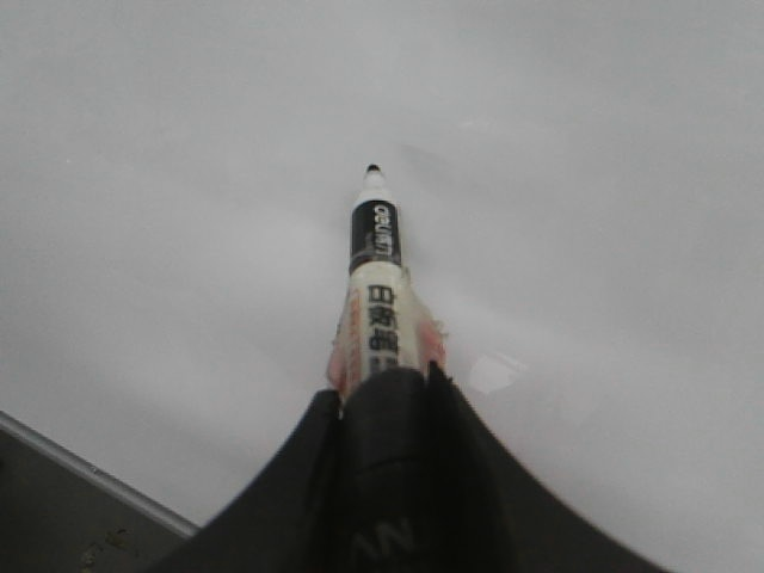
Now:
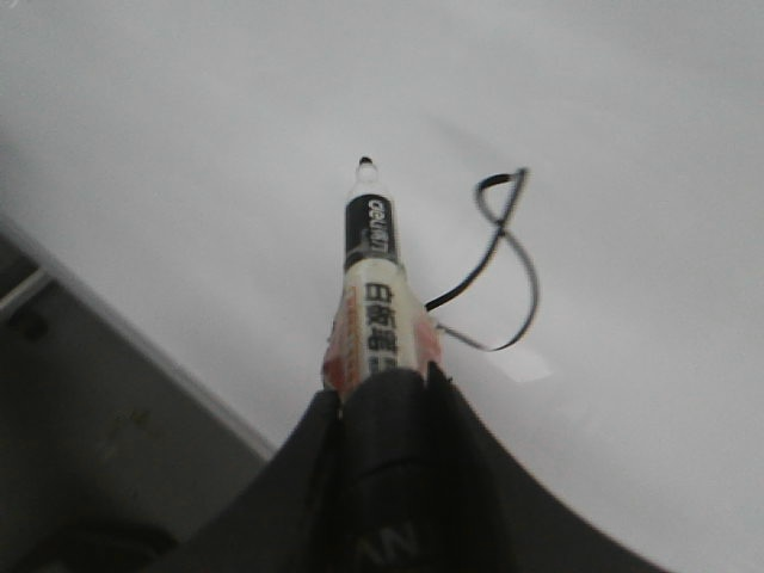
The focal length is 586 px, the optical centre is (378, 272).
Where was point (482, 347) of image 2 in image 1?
hidden
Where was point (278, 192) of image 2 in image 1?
[147, 254]
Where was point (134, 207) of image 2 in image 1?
[17, 305]
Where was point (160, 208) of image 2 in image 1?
[41, 300]
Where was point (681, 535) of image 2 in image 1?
[607, 502]
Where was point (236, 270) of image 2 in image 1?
[129, 344]
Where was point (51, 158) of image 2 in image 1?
out of view
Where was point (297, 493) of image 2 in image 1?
on the gripper
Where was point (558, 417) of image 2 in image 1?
hidden
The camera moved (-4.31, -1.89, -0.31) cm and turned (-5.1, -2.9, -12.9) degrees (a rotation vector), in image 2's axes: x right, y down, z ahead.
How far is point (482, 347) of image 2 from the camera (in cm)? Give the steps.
In image 1: hidden, so can't triangulate
Depth ≈ 27.3 cm
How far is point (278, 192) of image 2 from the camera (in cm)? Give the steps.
In image 1: (147, 254)
Lens distortion: small
Corrected for the turn = (147, 254) rotated by (5.1, 2.9, 12.9) degrees = (194, 155)
Shift in x = 194 − 278 = -84 px
Pixels from centre = 194 − 378 = -184 px
Depth = (focal length × move right − pixels from centre × move ahead) / shift = (586 × (-4.31) − (-184) × (-0.31)) / (-84) = (-2525.66 − 57.04) / (-84) = -2582.7 / (-84) = 30.7 cm
